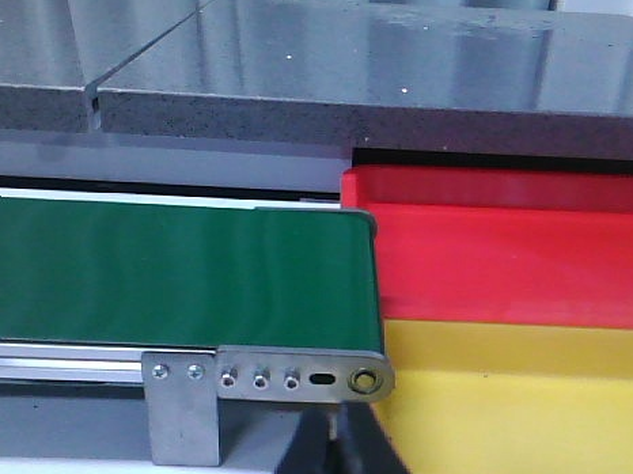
Question: Checking alignment with the yellow tray located at x=582, y=467: does the arm go left or right? Tell me briefly.
Answer: My answer: right.

Question: In this camera frame, is the yellow tray located at x=582, y=467 above or below where the gripper is pointing, i.e. should it move up or down? Tell me briefly.
Answer: Down from the camera's view.

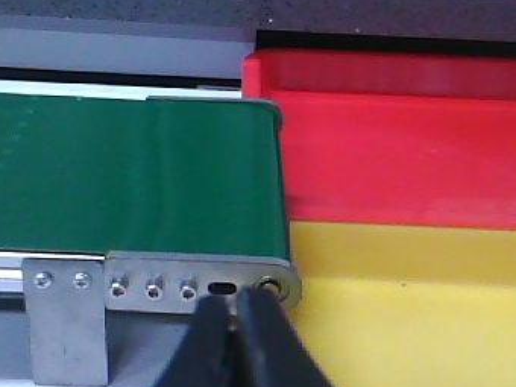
Question: Checking alignment with the yellow tray located at x=510, y=361: does the arm go left or right? Tell me briefly.
Answer: My answer: right.

Question: In this camera frame, is the yellow tray located at x=510, y=361 above or below where the gripper is pointing, i.e. should it move up or down? Tell me briefly.
Answer: Down from the camera's view.

